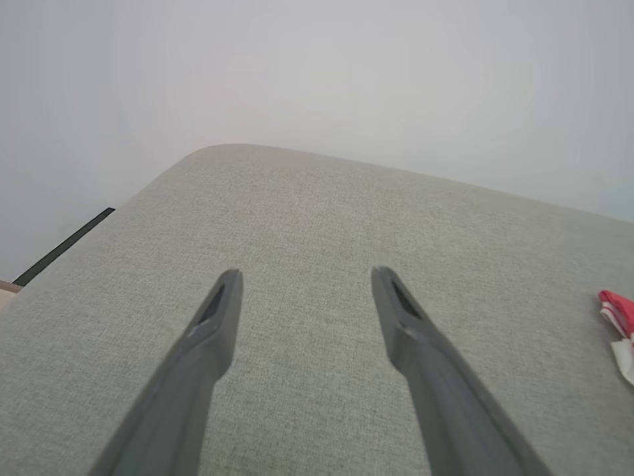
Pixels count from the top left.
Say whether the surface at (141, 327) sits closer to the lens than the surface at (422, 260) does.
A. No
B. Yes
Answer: B
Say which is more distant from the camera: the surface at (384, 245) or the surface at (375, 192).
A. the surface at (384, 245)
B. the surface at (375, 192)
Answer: B
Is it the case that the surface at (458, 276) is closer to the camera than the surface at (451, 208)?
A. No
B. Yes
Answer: B
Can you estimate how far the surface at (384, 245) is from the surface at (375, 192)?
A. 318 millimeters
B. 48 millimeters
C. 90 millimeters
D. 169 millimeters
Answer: C
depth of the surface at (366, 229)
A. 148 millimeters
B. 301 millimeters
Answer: B
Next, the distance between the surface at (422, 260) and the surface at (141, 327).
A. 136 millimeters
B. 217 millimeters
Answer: B
